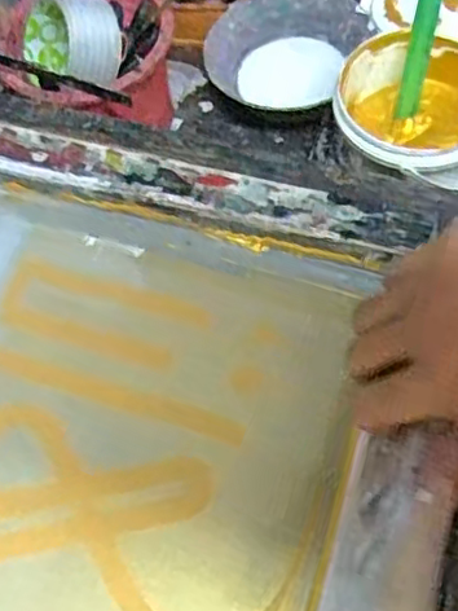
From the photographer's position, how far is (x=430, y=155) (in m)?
0.546

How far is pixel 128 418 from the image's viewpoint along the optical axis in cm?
44.6

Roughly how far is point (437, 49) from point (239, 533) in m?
0.407

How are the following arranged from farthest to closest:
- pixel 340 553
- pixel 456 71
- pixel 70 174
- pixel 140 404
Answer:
pixel 456 71 > pixel 70 174 > pixel 140 404 > pixel 340 553

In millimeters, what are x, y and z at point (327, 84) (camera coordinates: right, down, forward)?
(95, -211, 721)

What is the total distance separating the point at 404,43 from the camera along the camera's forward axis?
1.984ft

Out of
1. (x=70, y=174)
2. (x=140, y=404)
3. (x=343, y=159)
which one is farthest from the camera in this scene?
(x=343, y=159)

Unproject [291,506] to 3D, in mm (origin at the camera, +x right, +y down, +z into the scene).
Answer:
(33, 104, 416)

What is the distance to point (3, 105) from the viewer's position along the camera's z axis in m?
0.577

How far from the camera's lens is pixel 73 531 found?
0.421m

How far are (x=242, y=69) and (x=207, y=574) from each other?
47.6 centimetres

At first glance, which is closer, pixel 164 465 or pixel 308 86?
pixel 164 465

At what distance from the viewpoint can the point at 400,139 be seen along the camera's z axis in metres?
0.623

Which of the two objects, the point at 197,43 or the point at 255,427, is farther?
the point at 197,43

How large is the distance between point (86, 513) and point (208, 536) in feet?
0.220

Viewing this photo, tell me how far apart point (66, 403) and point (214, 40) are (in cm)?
41.6

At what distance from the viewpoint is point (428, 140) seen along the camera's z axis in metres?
0.618

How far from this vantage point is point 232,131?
0.728 metres

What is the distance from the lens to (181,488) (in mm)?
426

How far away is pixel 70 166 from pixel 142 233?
6.4cm

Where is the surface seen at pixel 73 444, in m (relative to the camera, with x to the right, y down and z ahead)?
(-0.087, 0.077, 0.442)

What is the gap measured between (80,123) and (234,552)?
1.049 feet

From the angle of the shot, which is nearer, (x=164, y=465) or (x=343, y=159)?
(x=164, y=465)
